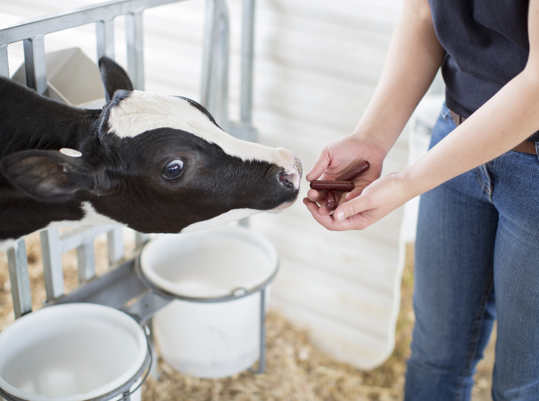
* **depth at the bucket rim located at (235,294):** 1.59 m.
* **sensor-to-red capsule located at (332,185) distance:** 1.29 m.
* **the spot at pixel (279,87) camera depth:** 1.85 m.
